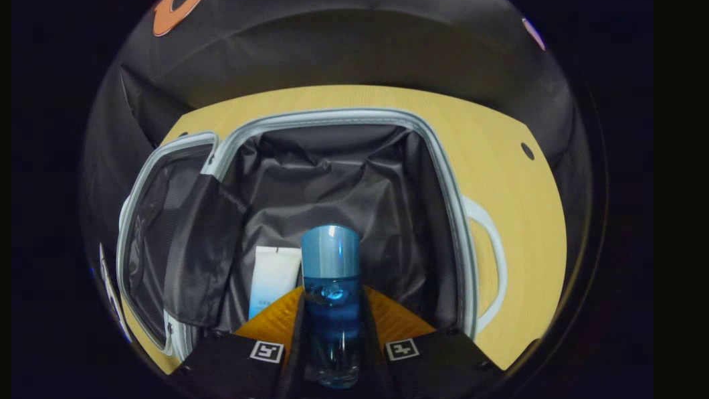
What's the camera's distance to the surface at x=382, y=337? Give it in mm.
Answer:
Roughly 74 millimeters
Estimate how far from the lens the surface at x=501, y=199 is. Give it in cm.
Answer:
Roughly 24.8 centimeters
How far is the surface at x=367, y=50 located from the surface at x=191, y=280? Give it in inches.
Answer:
Roughly 19.5 inches
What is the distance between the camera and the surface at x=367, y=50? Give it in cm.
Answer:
Roughly 32.5 centimeters
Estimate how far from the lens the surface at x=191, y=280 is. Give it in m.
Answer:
Roughly 0.123 meters
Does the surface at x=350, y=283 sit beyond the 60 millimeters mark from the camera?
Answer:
Yes
